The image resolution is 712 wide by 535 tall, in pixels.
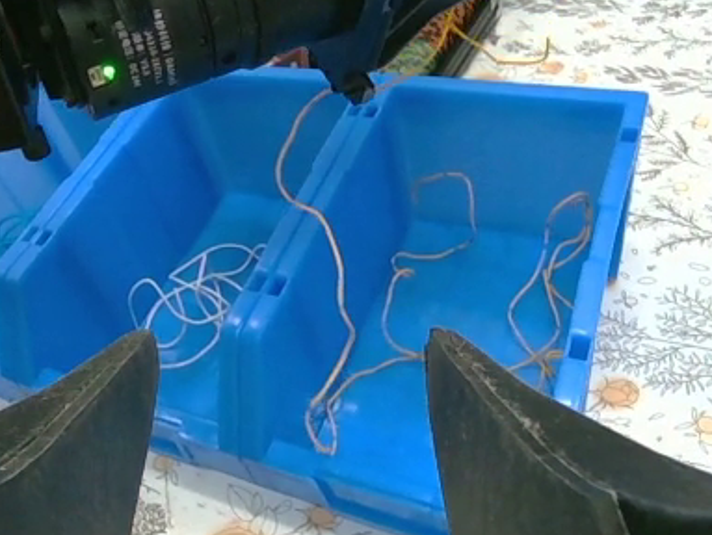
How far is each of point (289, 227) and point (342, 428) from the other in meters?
0.12

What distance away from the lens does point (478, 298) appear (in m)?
0.46

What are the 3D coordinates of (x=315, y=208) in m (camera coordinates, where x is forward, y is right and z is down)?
(0.381, -0.022, -0.031)

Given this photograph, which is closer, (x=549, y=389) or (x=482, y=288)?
(x=549, y=389)

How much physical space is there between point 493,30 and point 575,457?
62.3 cm

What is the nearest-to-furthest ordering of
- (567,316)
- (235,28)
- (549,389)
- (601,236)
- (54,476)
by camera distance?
(54,476) < (235,28) < (601,236) < (549,389) < (567,316)

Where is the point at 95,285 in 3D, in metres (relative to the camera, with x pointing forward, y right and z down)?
(0.443, -0.162, 0.011)

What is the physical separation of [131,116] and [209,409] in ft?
0.64

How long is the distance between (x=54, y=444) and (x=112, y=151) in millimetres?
390

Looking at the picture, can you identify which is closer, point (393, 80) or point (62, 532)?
point (62, 532)

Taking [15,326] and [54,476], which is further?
[15,326]

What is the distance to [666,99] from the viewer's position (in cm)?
56.0

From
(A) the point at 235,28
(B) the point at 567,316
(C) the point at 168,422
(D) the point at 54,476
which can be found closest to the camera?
(D) the point at 54,476

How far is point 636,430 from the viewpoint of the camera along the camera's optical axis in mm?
397

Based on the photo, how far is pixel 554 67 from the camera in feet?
1.99

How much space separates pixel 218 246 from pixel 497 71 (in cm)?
27.7

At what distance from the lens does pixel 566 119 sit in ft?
1.36

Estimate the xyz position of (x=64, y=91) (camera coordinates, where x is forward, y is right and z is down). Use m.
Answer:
(0.254, -0.105, -0.063)

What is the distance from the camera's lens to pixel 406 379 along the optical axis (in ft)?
1.43

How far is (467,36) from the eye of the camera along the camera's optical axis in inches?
24.15

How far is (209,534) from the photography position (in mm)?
393

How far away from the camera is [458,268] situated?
1.576 ft

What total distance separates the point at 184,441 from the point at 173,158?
21.1 centimetres
